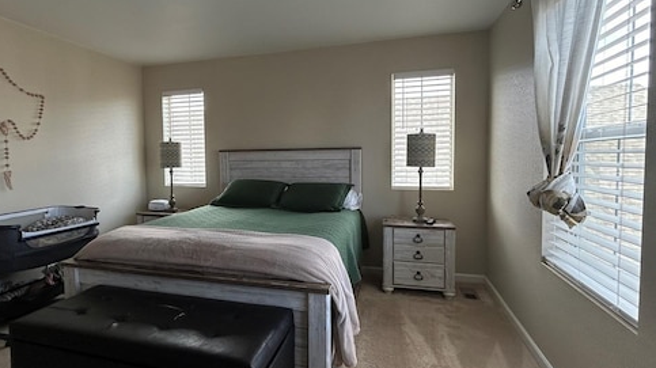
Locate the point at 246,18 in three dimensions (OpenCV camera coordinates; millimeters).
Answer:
(-681, -1358, 2642)

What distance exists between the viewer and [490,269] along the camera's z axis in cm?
320

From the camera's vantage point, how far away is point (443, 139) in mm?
3402

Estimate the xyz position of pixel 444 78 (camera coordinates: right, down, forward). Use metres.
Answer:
(1.09, -1.02, 3.35)

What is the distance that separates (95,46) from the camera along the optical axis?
3096mm

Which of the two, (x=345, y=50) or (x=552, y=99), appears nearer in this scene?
(x=552, y=99)

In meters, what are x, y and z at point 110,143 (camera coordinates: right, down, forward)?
(-2.44, -0.45, 3.44)

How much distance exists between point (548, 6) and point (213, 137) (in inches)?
124

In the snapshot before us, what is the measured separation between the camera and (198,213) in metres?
2.72

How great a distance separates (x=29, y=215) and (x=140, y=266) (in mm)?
1679

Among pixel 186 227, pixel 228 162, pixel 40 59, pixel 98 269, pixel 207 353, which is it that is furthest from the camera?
pixel 228 162

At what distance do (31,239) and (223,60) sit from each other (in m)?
2.55

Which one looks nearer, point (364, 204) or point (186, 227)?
point (186, 227)

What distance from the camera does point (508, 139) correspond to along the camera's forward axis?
2.70m

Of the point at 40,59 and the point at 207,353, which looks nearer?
the point at 207,353

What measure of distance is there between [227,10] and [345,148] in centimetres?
168

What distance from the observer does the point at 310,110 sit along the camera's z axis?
355cm

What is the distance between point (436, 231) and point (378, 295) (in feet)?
2.46

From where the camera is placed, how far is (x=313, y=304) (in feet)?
5.04

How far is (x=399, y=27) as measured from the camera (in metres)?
3.06

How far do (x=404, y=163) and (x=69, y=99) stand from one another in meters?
3.36

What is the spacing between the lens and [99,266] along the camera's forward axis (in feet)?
5.71

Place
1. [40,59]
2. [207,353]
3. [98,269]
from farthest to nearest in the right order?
[40,59], [98,269], [207,353]
